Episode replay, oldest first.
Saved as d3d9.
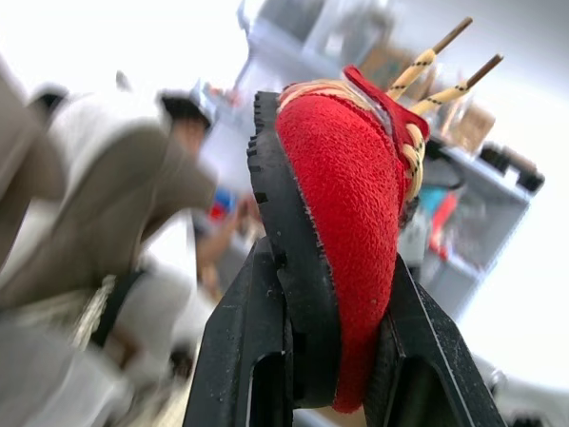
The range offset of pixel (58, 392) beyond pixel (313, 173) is 2.3in.
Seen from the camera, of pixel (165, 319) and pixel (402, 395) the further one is pixel (165, 319).
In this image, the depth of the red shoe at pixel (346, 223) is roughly 2.5in.
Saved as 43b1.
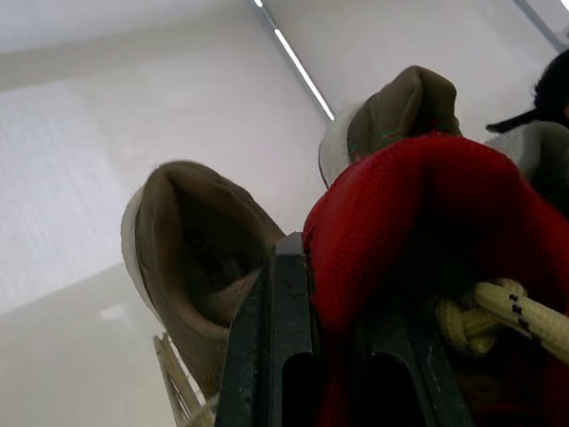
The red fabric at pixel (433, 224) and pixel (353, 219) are 0.9in apart.
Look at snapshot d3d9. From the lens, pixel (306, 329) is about 2.4in away.
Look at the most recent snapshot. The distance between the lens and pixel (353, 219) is 2.6in.
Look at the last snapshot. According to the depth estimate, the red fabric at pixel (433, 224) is 3.0in from the camera.
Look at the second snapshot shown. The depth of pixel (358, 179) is 2.7in.
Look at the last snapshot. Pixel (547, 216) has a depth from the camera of 2.7in.
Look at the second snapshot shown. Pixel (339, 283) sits 2.5in from the camera.
